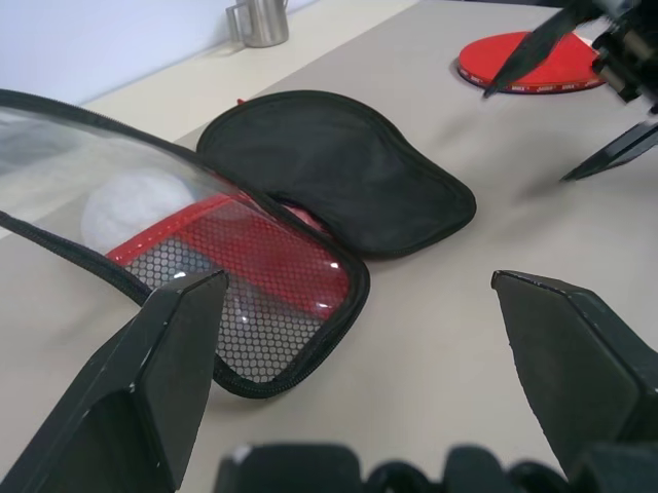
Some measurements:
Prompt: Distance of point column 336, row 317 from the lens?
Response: about 23.0 cm

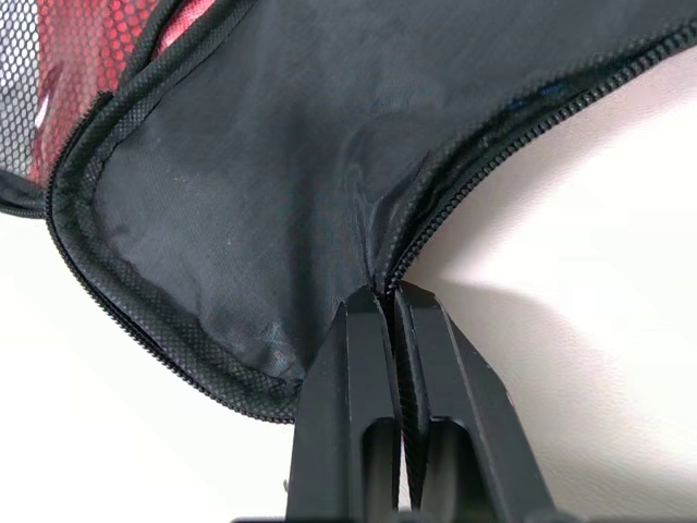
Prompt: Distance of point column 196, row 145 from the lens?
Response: about 12.6 cm

